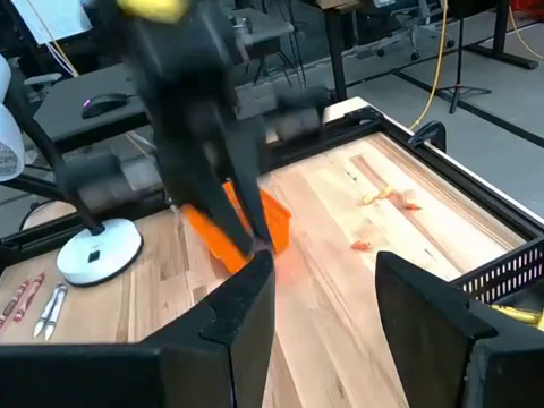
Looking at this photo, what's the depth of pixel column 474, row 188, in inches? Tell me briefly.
From the viewpoint of this photo, pixel column 474, row 188 is 20.0 inches away.
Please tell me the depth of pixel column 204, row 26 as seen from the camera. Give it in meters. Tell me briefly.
The camera is separated from pixel column 204, row 26 by 0.218 meters.
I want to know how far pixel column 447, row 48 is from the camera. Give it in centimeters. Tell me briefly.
In this image, the depth of pixel column 447, row 48 is roughly 314.8 centimeters.
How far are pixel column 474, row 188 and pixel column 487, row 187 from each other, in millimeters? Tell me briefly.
As the crow flies, pixel column 474, row 188 to pixel column 487, row 187 is 18 millimeters.
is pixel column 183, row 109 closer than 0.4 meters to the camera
Yes.
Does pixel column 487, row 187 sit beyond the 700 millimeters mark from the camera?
No.
